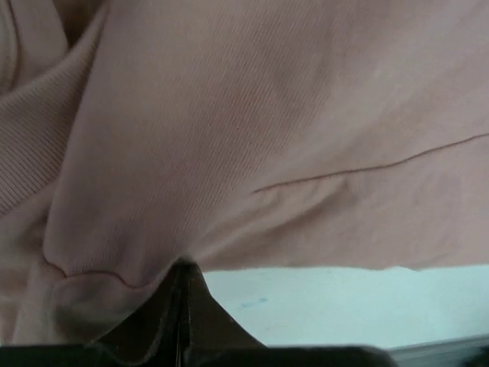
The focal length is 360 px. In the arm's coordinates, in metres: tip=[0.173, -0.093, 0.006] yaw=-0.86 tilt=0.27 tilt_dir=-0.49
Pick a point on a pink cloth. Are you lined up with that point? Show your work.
Pink cloth: at (227, 123)
Going straight down, the gripper lands at: (186, 267)
Error right in the picture: about 0.010 m
Error up in the picture: about 0.070 m
Picture right, in the arm's axes = (cos(yaw), sin(yaw)) = (cos(-0.86), sin(-0.86)) = (0.652, -0.758)
Picture up, in the arm's axes = (-sin(yaw), cos(yaw)) = (0.758, 0.652)
Move = error right * picture right + error up * picture up = 0.010 * (0.652, -0.758) + 0.070 * (0.758, 0.652) = (0.060, 0.038) m
Goal = tip + move = (0.173, -0.093) + (0.060, 0.038) = (0.233, -0.055) m
Distance to move = sqrt(0.060^2 + 0.038^2) = 0.071 m
Lined up (within 0.02 m)? 0.071 >= 0.02, so no
